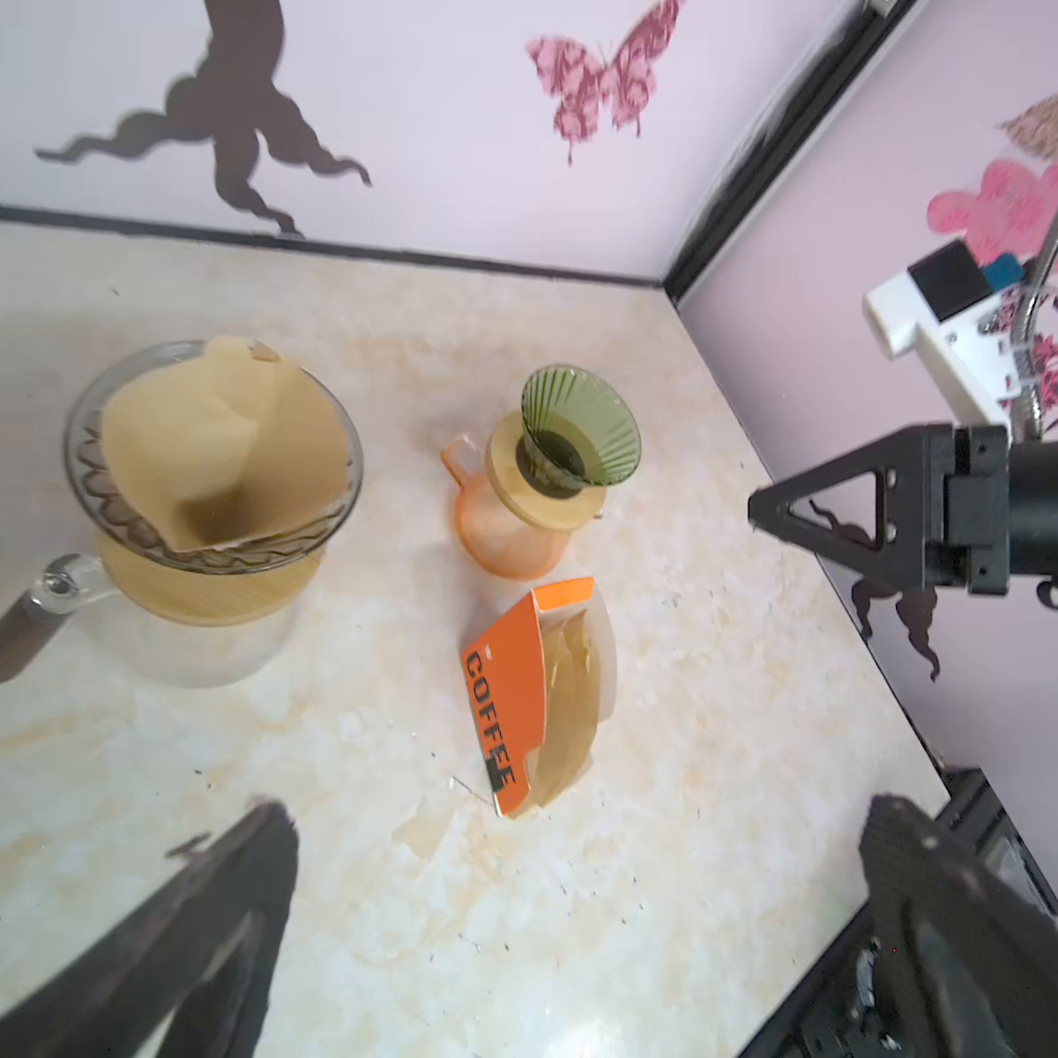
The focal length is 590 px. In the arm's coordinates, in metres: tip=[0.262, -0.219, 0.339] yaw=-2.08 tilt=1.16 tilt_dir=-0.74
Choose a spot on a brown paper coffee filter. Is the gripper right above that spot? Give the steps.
Brown paper coffee filter: pixel (215, 448)
Going straight down, the gripper lands at: (293, 939)
Error right in the image ≈ -0.101 m
Error up in the image ≈ 0.174 m
Image right, in the arm's axes = (cos(yaw), sin(yaw)) = (cos(-2.08), sin(-2.08)) = (-0.487, -0.873)
Image up, in the arm's axes = (-sin(yaw), cos(yaw)) = (0.873, -0.487)
Move = error right × image right + error up × image up = -0.101 × (-0.487, -0.873) + 0.174 × (0.873, -0.487) = (0.201, 0.003) m
Goal = tip + move = (0.262, -0.219) + (0.201, 0.003) = (0.463, -0.216) m
Length of the move = √(0.201² + 0.003²) = 0.201 m
Lined up (within 0.02 m)? 0.201 ≥ 0.02, so no
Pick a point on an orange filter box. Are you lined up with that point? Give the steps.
Orange filter box: pixel (537, 697)
Going straight down, the gripper lands at: (293, 939)
Error right in the image ≈ 0.101 m
Error up in the image ≈ 0.115 m
Image right, in the arm's axes = (cos(yaw), sin(yaw)) = (cos(-2.08), sin(-2.08)) = (-0.487, -0.873)
Image up, in the arm's axes = (-sin(yaw), cos(yaw)) = (0.873, -0.487)
Move = error right × image right + error up × image up = 0.101 × (-0.487, -0.873) + 0.115 × (0.873, -0.487) = (0.051, -0.144) m
Goal = tip + move = (0.262, -0.219) + (0.051, -0.144) = (0.313, -0.363) m
Length of the move = √(0.051² + (-0.144)²) = 0.153 m
Lined up (within 0.02 m)? 0.153 ≥ 0.02, so no
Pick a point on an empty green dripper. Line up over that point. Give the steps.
Empty green dripper: pixel (581, 437)
Going straight down, the gripper lands at: (293, 939)
Error right in the image ≈ 0.118 m
Error up in the image ≈ 0.302 m
Image right, in the arm's axes = (cos(yaw), sin(yaw)) = (cos(-2.08), sin(-2.08)) = (-0.487, -0.873)
Image up, in the arm's axes = (-sin(yaw), cos(yaw)) = (0.873, -0.487)
Move = error right × image right + error up × image up = 0.118 × (-0.487, -0.873) + 0.302 × (0.873, -0.487) = (0.206, -0.250) m
Goal = tip + move = (0.262, -0.219) + (0.206, -0.250) = (0.468, -0.469) m
Length of the move = √(0.206² + (-0.250)²) = 0.324 m
Lined up to begin with (within 0.02 m)? 0.324 ≥ 0.02, so no
